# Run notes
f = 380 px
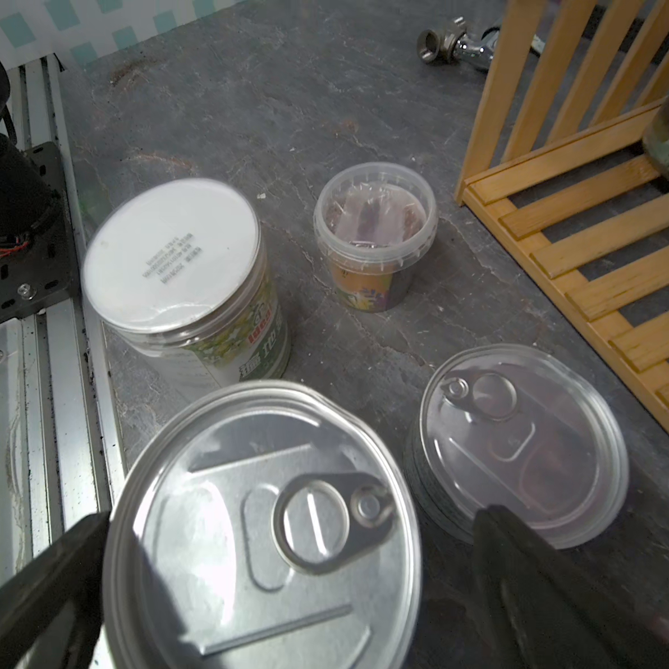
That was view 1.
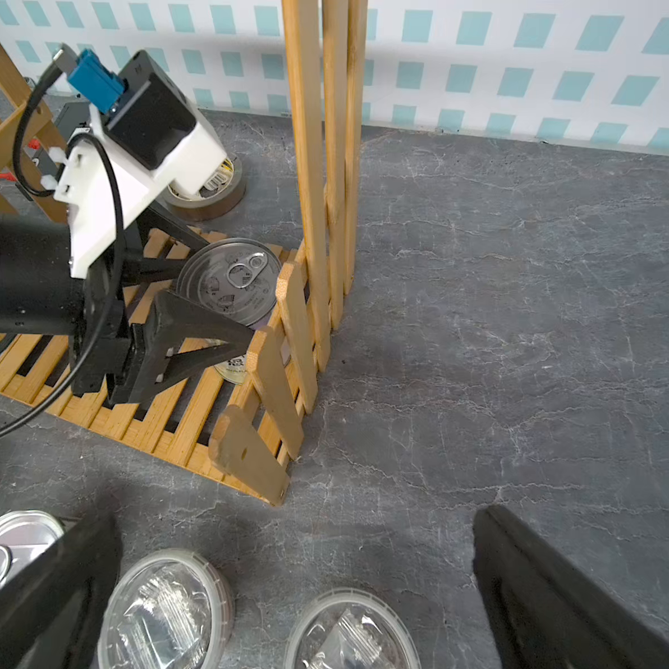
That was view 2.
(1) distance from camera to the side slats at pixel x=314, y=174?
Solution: 17.4 centimetres
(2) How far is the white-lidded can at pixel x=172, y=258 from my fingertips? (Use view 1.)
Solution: 12.2 centimetres
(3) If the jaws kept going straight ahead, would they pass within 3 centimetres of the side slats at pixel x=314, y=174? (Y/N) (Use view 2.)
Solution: N
